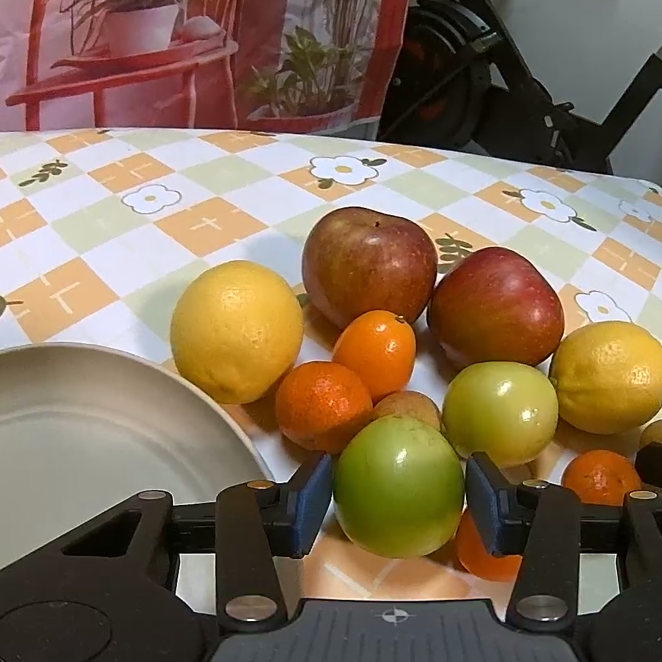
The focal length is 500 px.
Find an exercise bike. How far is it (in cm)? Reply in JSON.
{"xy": [444, 101], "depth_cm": 123.7}
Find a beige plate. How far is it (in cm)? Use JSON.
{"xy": [22, 443], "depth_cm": 15.7}
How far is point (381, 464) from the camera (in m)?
0.142
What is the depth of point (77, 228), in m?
0.268
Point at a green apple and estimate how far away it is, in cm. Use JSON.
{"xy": [397, 476], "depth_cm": 14.1}
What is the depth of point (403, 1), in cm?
103.2
